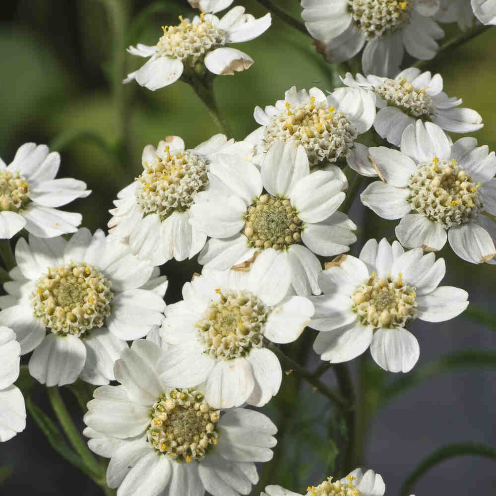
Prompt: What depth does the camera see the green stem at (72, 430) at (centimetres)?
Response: 10.1 centimetres

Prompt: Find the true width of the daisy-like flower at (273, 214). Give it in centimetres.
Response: 1.4 centimetres

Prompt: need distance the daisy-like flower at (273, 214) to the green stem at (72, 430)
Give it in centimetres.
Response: 2.9 centimetres

